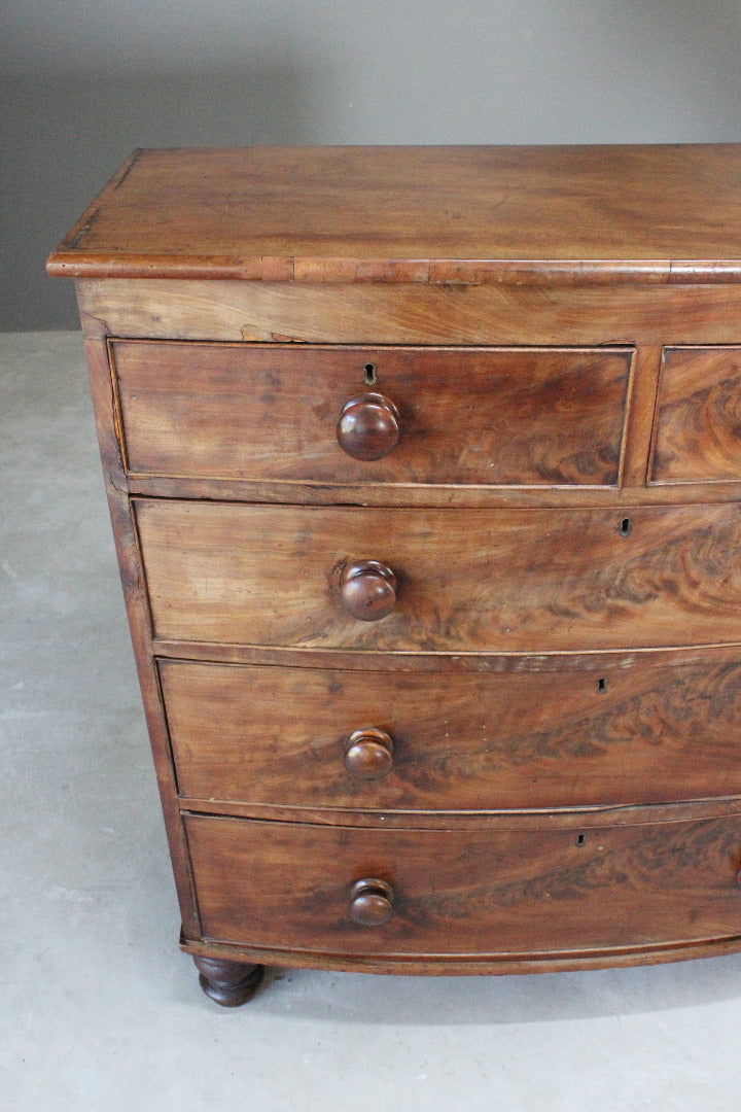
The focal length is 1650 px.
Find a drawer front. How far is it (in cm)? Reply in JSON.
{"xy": [422, 390], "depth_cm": 168.8}
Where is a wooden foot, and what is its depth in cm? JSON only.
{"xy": [227, 980], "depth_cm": 213.7}
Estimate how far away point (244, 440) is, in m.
1.725
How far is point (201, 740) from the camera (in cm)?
193.2
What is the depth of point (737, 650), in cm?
186.8
